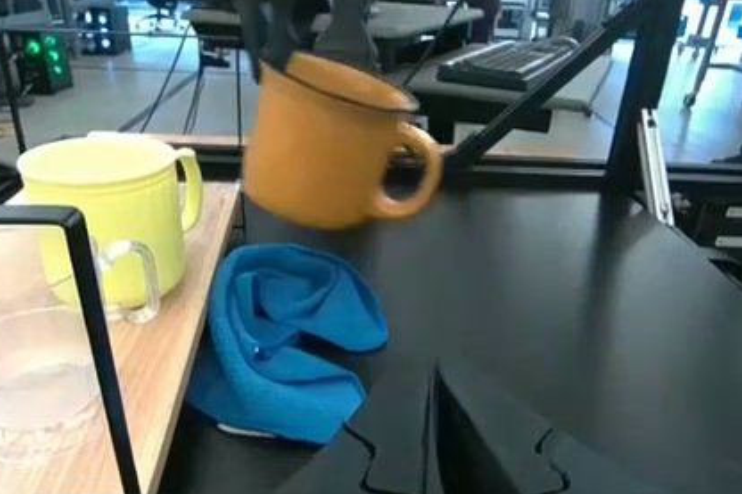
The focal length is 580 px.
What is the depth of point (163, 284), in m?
0.356
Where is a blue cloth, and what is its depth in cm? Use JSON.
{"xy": [291, 293], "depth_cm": 44.9}
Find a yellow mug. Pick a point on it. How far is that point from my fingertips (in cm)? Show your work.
Where the fingertips would meet: pixel (430, 384), depth ≈ 11.0 cm
Yellow mug: pixel (106, 173), depth ≈ 31.6 cm
Ahead = object depth − fingertip depth = 31.6 − 11.0 = 20.6 cm
Right of the fingertips ≈ -15.9 cm
Down from the fingertips ≈ -7.9 cm
Straight-line distance = √(ahead² + right² + down²) = √(20.6² + (-15.9)² + (-7.9)²) = 27.2 cm
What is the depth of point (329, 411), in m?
0.338
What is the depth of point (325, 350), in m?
0.407
